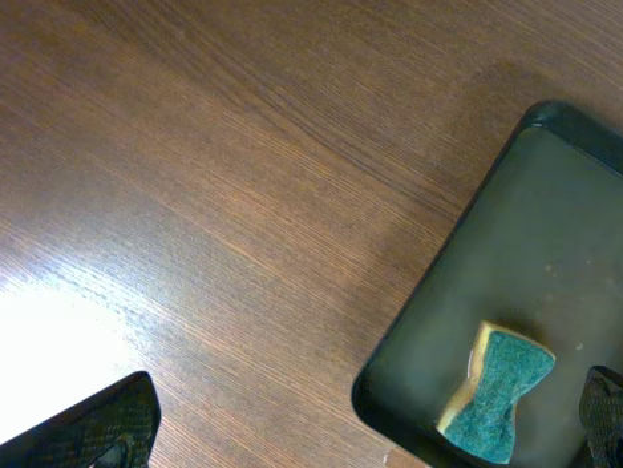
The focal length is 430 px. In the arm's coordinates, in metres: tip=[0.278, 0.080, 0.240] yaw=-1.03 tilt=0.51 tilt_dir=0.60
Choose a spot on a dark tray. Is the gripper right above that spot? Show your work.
Dark tray: at (571, 253)
Where the gripper would land: (381, 301)
Gap right in the image ≈ 0.151 m
Gap up in the image ≈ 0.039 m
Image right, in the arm's axes = (cos(yaw), sin(yaw)) = (cos(-1.03), sin(-1.03)) = (0.515, -0.857)
Image up, in the arm's axes = (-sin(yaw), cos(yaw)) = (0.857, 0.515)
Move = gap right × image right + gap up × image up = 0.151 × (0.515, -0.857) + 0.039 × (0.857, 0.515) = (0.111, -0.109) m
New position = tip + move = (0.278, 0.080) + (0.111, -0.109) = (0.389, -0.029) m
Distance to move = √(0.111² + (-0.109)²) = 0.156 m
Lined up (within 0.02 m)? 0.156 ≥ 0.02, so no
